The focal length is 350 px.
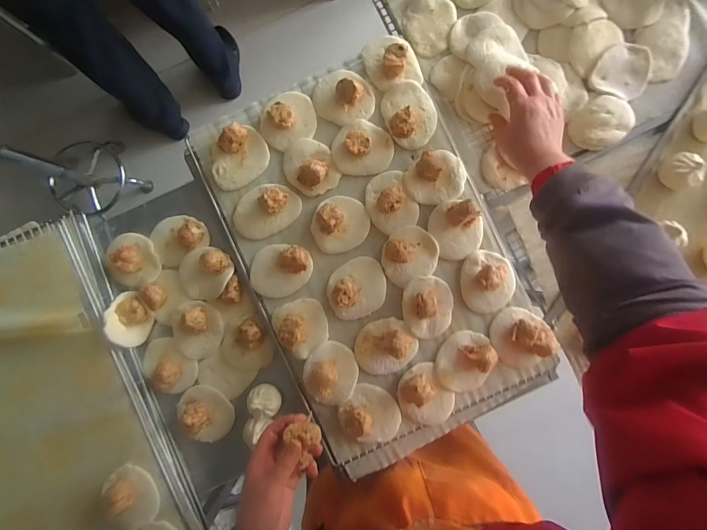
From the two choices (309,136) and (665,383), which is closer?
(665,383)

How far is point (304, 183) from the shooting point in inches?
22.23

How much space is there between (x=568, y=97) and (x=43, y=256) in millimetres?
884

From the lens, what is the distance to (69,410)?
1.956ft

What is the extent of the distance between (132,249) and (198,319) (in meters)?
0.163

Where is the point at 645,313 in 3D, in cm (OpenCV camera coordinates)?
(24.6, 4.1, 29.8)

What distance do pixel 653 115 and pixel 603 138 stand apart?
120mm

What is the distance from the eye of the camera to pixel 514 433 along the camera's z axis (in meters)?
0.865

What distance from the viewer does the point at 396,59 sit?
0.547 metres

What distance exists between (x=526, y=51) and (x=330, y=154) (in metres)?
0.373

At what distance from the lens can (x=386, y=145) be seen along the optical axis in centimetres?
57.2

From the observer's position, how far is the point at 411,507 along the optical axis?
18.87 inches

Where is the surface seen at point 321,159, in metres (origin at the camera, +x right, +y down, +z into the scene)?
(-0.052, -0.171, 0.571)

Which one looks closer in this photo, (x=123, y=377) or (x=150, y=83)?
(x=123, y=377)

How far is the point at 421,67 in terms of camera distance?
585mm

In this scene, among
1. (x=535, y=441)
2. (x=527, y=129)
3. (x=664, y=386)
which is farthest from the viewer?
(x=535, y=441)

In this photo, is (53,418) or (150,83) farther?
(150,83)

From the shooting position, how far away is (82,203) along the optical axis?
1.279m

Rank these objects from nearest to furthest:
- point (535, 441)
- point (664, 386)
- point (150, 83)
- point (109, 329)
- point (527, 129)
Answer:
point (664, 386), point (527, 129), point (109, 329), point (535, 441), point (150, 83)

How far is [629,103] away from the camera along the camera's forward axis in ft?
1.867

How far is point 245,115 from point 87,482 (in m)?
0.667

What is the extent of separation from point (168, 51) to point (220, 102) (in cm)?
24.5

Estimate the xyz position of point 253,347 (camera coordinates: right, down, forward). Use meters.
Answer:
(-0.166, 0.137, 0.589)
